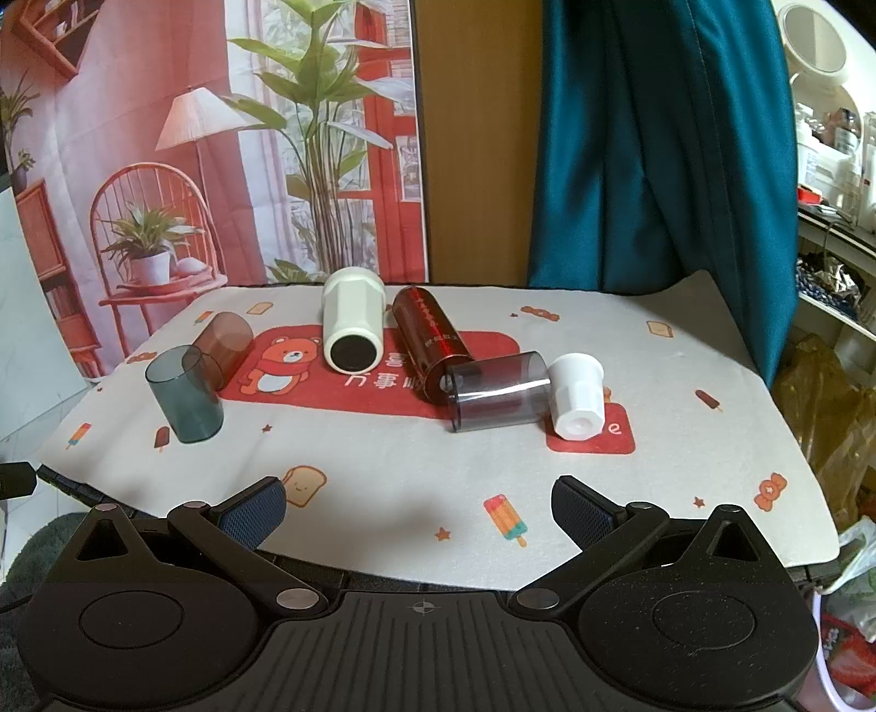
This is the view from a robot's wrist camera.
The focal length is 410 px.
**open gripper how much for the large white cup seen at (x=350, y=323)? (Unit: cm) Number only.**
7.4

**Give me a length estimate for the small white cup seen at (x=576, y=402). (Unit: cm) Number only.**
8.5

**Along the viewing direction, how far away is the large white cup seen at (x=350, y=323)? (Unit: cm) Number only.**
44.6

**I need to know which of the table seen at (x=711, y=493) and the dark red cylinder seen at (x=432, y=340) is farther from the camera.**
dark red cylinder

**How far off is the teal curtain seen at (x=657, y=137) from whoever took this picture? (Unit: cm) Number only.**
38.7

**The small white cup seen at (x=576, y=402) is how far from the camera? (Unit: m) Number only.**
0.349

